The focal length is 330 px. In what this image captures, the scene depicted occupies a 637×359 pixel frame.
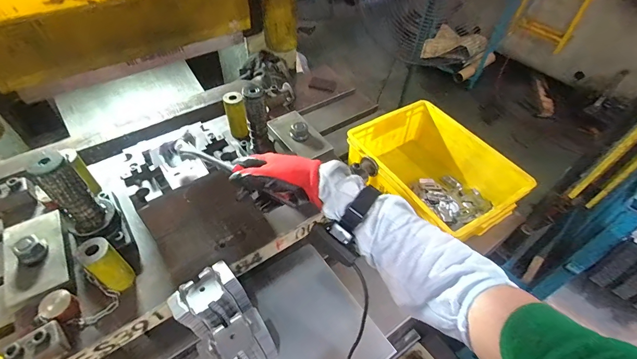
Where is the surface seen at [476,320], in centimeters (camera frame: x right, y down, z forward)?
(15.5, 13.8, 32.2)

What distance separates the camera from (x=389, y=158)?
93.3 centimetres

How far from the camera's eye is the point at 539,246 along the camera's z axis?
1005mm

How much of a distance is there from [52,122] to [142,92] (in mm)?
337

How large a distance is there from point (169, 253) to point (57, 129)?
1.010 meters

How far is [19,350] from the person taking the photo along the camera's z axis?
41.2 centimetres

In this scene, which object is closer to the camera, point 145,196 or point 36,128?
point 145,196

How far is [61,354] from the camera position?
16.93 inches

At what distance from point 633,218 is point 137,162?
37.31 inches

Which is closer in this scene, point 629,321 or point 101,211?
point 101,211

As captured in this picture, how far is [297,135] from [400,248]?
1.288ft

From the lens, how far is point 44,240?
1.732ft

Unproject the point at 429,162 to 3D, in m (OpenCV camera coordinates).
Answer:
(0.310, -0.049, 0.918)

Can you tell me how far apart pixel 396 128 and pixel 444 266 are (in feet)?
1.798

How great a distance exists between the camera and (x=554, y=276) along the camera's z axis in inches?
37.44

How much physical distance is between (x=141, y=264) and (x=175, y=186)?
0.144 metres

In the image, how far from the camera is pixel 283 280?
2.144 ft

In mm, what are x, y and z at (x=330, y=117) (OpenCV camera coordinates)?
(39, -196, 1041)

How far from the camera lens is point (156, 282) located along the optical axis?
0.520m

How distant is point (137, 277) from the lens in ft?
1.714

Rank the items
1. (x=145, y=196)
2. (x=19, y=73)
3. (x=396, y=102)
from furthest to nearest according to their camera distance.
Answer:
(x=396, y=102), (x=145, y=196), (x=19, y=73)

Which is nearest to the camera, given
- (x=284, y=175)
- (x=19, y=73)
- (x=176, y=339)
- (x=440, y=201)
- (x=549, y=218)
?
(x=19, y=73)
